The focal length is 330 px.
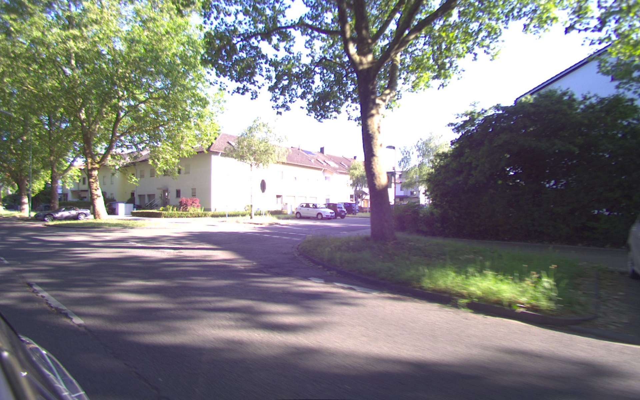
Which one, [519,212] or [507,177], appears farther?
[507,177]

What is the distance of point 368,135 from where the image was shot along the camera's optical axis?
29.5 feet

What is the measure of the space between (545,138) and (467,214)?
3823 mm

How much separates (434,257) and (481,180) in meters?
4.61

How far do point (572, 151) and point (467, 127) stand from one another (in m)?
3.56

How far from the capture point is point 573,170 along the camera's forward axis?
1200 cm

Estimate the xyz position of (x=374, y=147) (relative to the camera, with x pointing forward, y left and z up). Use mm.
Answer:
(8942, -1602, 1352)

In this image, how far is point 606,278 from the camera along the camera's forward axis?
636 centimetres

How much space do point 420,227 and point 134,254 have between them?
429 inches

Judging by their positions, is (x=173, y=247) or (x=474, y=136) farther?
(x=474, y=136)

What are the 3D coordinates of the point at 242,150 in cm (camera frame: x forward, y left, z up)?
(2548, 554, 357)

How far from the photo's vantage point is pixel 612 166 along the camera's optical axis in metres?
10.6

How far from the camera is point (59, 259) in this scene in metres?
9.16

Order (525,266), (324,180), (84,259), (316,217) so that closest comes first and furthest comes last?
(525,266) < (84,259) < (316,217) < (324,180)

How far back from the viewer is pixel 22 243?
12984 mm

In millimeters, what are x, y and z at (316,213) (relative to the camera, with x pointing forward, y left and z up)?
(29249, -141, -1215)

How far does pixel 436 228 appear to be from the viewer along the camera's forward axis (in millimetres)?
14113

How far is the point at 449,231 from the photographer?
609 inches

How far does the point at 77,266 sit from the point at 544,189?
14575 mm

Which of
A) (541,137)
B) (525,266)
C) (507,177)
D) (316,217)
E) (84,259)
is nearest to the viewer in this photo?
(525,266)

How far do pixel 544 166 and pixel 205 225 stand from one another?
18.9m

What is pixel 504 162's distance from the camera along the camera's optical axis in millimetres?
10496
